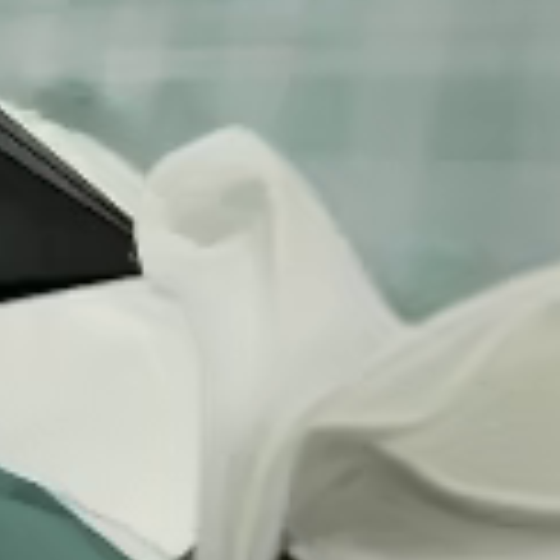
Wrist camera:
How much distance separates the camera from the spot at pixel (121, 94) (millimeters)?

568 millimeters

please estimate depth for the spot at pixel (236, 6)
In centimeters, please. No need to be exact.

54 centimeters

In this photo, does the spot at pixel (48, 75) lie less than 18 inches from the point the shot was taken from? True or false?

false

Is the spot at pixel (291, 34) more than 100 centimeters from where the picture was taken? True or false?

false

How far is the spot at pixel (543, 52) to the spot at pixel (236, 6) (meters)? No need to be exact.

0.16 meters

